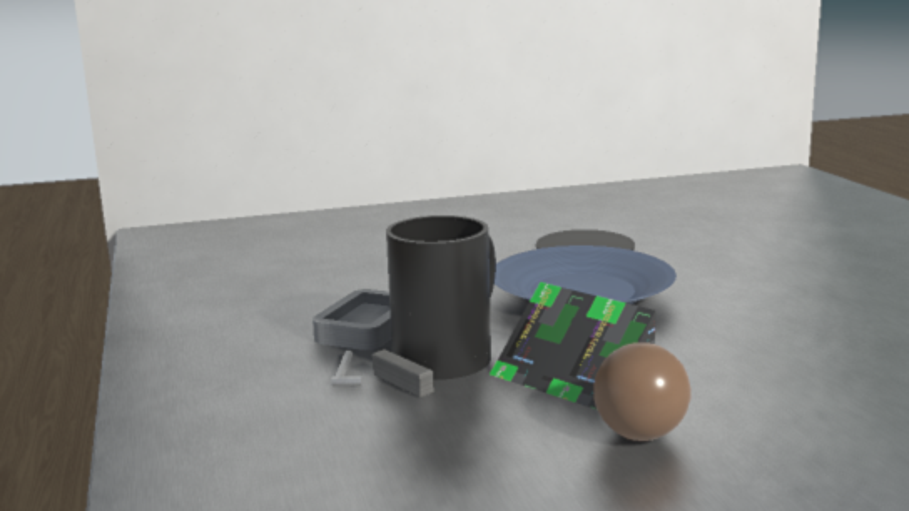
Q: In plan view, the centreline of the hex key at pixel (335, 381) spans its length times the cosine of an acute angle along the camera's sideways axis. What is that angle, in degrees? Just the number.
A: 86
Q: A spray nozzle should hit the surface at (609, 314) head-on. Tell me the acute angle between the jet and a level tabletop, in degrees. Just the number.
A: 48
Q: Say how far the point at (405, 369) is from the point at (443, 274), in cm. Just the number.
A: 7
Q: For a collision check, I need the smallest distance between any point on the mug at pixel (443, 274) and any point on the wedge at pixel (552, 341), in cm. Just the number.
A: 1
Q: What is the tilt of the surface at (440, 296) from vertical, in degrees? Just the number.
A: 0
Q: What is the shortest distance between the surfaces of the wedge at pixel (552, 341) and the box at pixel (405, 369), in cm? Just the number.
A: 5
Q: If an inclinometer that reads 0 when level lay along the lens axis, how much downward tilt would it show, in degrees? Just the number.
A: 17
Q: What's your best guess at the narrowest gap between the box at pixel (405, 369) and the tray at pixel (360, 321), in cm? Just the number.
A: 4
